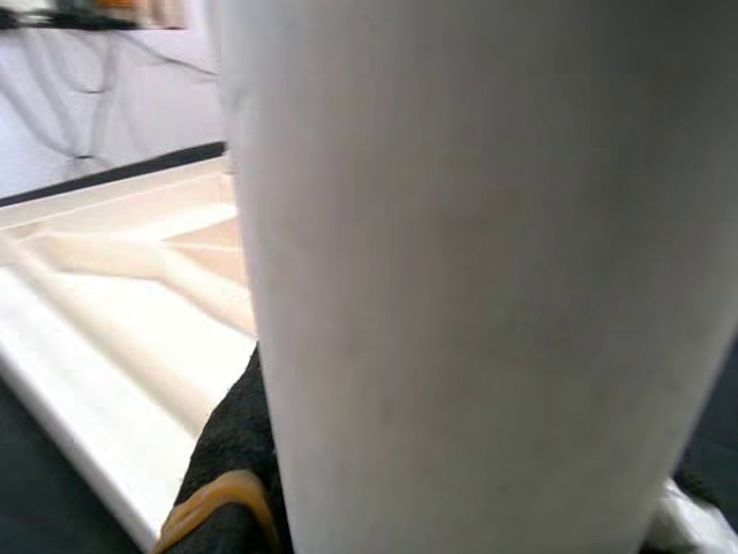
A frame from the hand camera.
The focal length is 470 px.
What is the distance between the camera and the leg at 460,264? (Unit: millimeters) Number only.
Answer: 45
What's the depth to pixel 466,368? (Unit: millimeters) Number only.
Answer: 50
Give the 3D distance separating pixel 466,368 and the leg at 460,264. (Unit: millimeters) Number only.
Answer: 12
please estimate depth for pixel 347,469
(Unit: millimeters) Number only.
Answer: 60
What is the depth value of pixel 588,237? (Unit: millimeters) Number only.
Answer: 43
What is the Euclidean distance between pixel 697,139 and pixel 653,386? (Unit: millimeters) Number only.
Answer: 28
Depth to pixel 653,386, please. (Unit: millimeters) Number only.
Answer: 53
